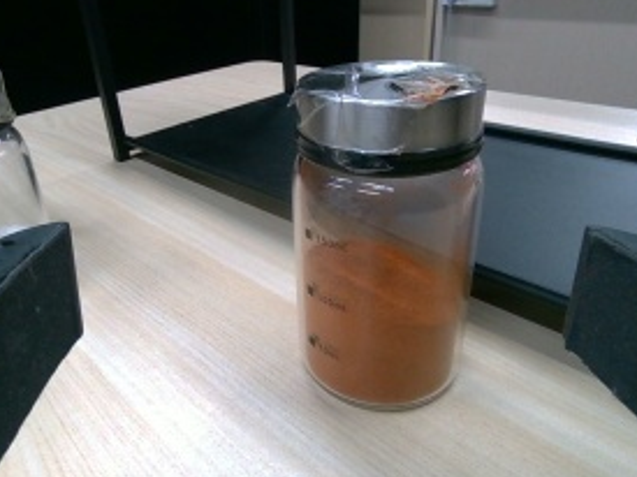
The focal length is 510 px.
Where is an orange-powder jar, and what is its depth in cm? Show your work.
Position in the image: (387, 232)
Edge pixels: (294, 232), (477, 236)
Size in the image = √((477 - 294)² + (236 - 232)²) = 183 px
True size ≈ 6.4 cm
Depth = focal length × true size / size in the image = 510 × 6.4 / 183 = 17.8 cm
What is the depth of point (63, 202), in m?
0.37
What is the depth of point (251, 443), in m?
0.18
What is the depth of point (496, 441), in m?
0.17
